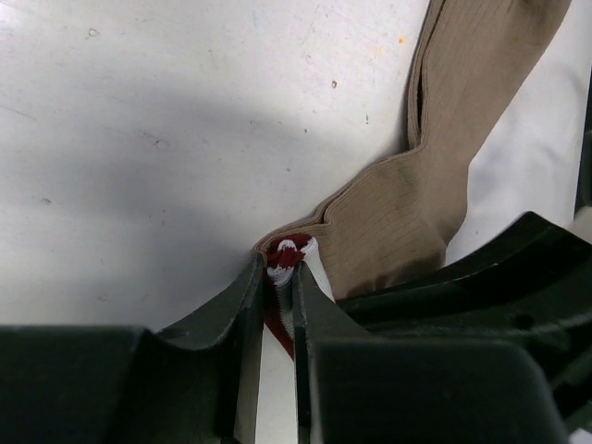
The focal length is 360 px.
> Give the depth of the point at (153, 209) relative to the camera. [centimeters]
12.2 cm
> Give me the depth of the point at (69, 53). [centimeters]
9.6 cm
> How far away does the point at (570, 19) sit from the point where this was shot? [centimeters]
24.9 cm
